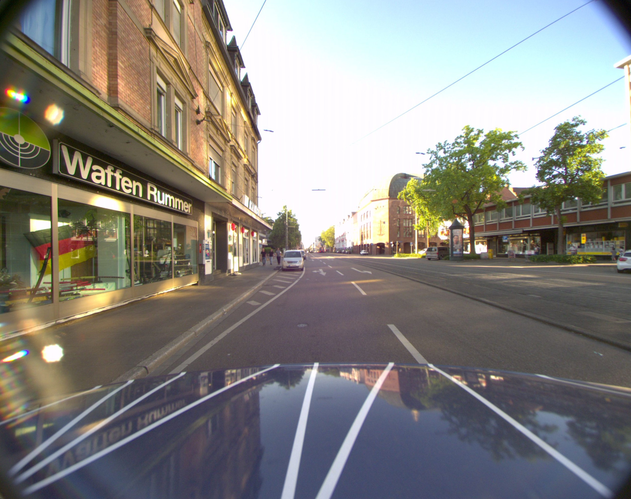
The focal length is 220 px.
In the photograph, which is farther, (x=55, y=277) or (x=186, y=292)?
(x=186, y=292)

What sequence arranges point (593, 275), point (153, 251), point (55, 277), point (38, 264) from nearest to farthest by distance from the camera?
point (38, 264) → point (55, 277) → point (153, 251) → point (593, 275)

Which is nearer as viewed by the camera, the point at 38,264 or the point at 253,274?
the point at 38,264

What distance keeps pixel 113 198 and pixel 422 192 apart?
3858 centimetres

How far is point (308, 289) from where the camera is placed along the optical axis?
30.5 ft

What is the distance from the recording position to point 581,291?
7561mm

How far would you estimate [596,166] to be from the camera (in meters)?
18.6

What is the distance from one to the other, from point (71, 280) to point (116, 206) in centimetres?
198

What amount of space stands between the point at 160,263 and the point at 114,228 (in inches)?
106

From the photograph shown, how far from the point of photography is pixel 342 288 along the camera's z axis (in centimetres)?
940

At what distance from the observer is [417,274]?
1300cm

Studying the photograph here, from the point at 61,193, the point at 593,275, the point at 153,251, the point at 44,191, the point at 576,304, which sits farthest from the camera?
the point at 593,275

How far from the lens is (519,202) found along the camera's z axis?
2445 cm

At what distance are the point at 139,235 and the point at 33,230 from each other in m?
4.56

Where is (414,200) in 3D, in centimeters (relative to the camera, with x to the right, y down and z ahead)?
(1885, -987, 4250)

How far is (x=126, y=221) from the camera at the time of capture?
5603 millimetres

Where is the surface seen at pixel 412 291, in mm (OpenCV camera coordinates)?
(3618, 1494, 8334)

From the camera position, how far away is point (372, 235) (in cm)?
6699

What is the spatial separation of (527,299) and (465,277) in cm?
486

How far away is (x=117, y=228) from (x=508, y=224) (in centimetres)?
4055

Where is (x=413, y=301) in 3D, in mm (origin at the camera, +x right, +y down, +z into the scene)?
(2929, 1493, 6681)

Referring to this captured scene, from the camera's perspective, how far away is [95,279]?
18.1 feet

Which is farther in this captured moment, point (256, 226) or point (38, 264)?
point (256, 226)
